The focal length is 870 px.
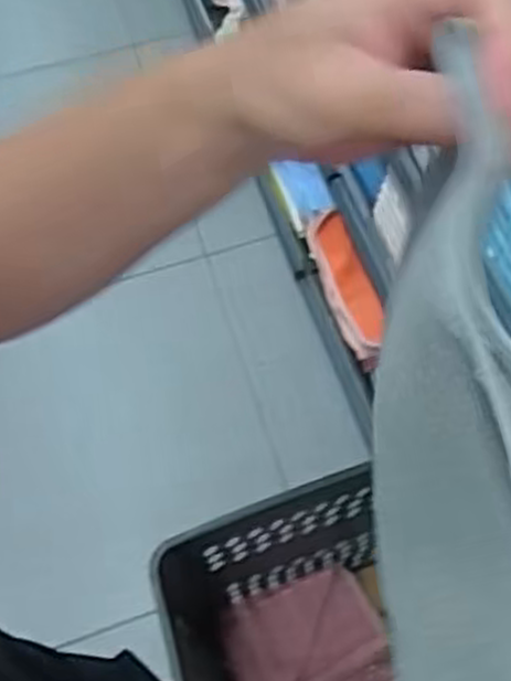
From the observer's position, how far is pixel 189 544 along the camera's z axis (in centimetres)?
104.7

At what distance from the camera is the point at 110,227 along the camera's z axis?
0.395 m

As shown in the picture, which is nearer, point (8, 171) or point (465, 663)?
point (465, 663)

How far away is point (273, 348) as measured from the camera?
1825 millimetres

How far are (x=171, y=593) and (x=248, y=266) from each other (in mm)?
936

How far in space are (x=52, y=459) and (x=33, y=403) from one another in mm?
134

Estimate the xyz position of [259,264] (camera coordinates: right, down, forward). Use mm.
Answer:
(10, -165, 1838)

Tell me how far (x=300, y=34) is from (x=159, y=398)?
5.508 ft

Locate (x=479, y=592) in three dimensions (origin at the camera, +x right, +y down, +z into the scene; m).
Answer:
(0.073, 0.081, 0.290)

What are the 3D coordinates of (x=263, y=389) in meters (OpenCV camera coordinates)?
(0.018, 0.095, 1.833)

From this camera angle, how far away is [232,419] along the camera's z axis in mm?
1869

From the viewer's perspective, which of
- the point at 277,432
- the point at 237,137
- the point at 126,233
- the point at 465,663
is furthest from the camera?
the point at 277,432

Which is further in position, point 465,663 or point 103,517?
point 103,517

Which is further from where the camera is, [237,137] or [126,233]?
[126,233]

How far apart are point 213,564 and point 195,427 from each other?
2.591ft

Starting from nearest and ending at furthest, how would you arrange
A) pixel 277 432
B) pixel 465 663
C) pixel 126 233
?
pixel 465 663 < pixel 126 233 < pixel 277 432

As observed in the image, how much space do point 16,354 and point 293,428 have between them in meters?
0.671

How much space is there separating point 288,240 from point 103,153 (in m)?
1.336

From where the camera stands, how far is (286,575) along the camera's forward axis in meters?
1.365

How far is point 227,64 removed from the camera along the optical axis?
31.1cm

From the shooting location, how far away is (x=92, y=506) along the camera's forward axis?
1.901 metres

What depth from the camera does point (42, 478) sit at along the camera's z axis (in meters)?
1.940

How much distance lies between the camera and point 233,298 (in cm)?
188.2
